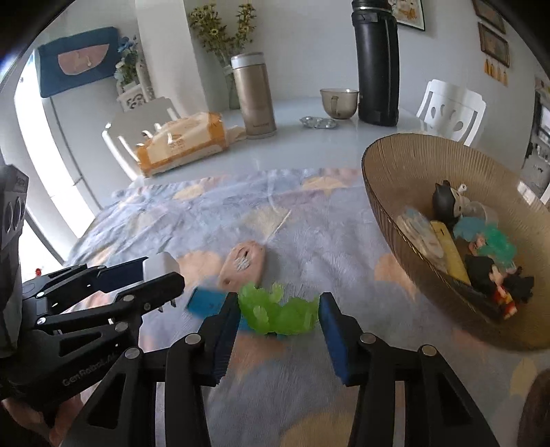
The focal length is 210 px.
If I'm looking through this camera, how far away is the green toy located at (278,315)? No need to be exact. 4 in.
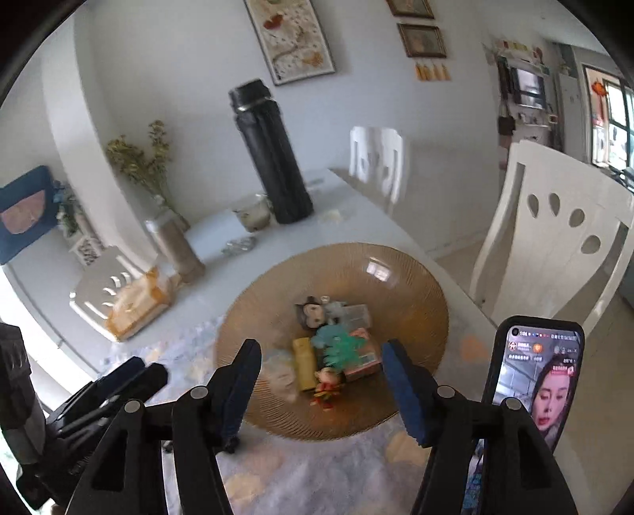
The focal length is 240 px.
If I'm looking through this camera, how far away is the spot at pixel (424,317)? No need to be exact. 10 in.
